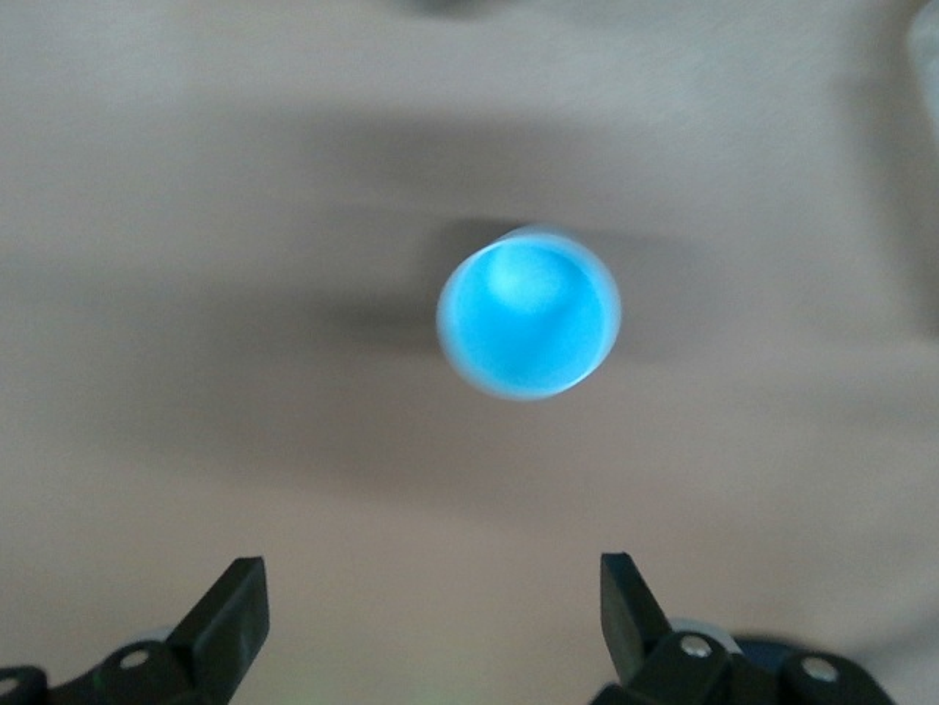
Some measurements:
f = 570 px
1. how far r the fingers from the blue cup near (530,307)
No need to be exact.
8 inches.
